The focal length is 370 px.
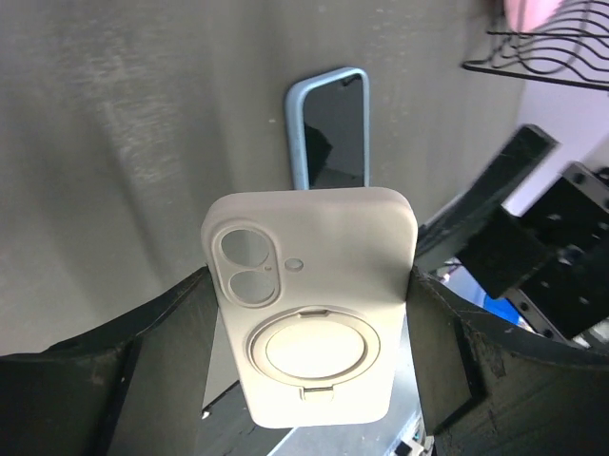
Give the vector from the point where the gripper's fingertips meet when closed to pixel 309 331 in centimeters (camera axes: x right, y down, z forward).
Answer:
(-0.1, 2.2, 0.2)

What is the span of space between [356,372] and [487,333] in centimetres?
9.9

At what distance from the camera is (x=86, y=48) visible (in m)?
0.150

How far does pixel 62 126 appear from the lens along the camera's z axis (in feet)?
0.500

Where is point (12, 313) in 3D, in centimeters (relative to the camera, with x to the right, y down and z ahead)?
(-13.0, 3.8, 16.1)

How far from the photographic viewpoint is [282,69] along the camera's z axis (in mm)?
228

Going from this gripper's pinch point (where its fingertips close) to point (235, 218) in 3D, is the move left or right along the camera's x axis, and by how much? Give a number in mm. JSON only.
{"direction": "left", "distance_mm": 25}

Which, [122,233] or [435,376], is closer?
[435,376]

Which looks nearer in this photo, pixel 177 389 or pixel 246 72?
pixel 177 389

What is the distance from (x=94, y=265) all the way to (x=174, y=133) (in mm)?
77

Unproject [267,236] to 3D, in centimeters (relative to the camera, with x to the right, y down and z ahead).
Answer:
(-1.4, 0.2, 12.4)

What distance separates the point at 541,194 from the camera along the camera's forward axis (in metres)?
0.222

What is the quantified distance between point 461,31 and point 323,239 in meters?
0.371

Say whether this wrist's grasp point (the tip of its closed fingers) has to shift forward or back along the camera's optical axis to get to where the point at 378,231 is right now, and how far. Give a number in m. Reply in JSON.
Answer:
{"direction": "back", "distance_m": 0.024}

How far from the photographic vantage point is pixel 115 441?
0.239ft

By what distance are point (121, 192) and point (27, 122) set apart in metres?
0.047

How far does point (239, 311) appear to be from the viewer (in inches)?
5.65

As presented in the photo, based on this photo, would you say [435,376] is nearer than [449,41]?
Yes

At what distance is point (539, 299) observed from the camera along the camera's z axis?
0.229 m

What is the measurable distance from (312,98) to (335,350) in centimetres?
15.8

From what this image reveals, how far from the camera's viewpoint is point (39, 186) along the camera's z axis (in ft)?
0.503

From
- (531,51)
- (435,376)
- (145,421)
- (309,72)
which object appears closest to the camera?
(145,421)

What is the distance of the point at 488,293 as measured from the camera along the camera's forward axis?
243 millimetres

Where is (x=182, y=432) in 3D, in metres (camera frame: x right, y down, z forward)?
(-0.036, 0.058, 0.104)

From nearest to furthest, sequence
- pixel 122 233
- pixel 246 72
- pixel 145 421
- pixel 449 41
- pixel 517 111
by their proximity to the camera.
pixel 145 421 → pixel 122 233 → pixel 246 72 → pixel 449 41 → pixel 517 111

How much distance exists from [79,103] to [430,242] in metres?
0.188

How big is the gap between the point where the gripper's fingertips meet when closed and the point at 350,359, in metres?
0.045
